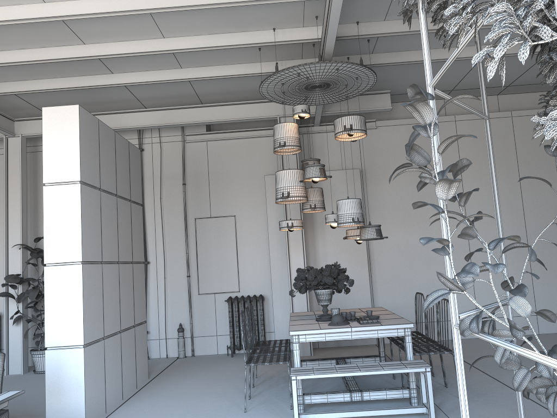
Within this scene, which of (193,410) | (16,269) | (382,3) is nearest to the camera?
(193,410)

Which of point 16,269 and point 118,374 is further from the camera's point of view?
point 16,269

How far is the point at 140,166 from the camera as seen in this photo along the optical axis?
6984mm

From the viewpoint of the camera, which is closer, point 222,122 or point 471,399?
point 471,399

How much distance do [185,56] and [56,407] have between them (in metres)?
4.49

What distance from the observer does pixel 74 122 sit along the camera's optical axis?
5.00 m

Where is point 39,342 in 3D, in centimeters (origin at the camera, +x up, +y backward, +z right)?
(-213, -771, -381)

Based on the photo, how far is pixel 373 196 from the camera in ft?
27.7

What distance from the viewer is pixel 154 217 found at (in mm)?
8527

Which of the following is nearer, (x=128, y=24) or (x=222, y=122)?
(x=128, y=24)

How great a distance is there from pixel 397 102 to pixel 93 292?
6463 millimetres

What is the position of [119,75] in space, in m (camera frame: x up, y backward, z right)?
(1.91, -6.91, -2.27)

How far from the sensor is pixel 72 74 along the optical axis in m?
6.87

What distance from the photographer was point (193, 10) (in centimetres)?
507

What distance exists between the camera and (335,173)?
834cm

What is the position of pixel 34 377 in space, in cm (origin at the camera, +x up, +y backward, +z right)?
(-256, -733, -371)

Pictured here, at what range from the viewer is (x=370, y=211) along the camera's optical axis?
8.42m

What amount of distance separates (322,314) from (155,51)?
383cm

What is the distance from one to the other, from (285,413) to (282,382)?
4.17ft

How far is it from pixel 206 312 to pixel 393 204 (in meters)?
3.74

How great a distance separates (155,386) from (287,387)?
70.2 inches

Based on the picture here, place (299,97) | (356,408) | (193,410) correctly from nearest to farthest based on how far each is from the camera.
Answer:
(356,408), (193,410), (299,97)

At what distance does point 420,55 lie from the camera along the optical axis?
6807 millimetres
